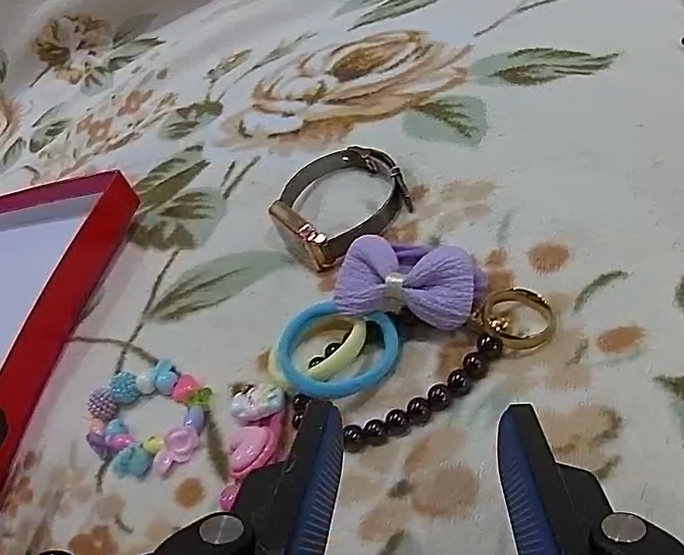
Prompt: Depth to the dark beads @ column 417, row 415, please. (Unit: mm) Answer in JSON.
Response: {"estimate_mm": 179}

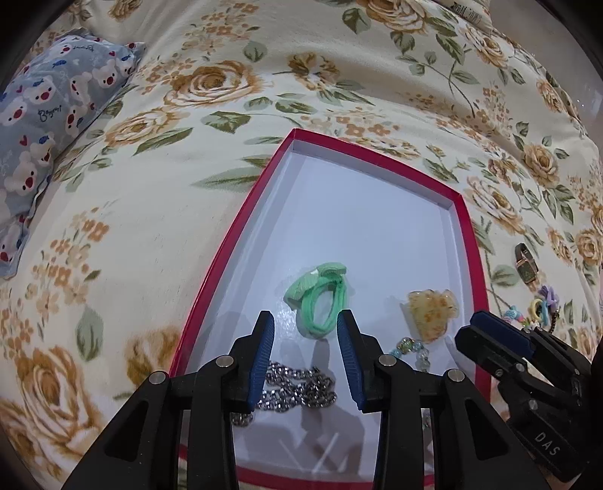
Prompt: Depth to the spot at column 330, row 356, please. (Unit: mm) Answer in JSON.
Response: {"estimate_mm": 144}

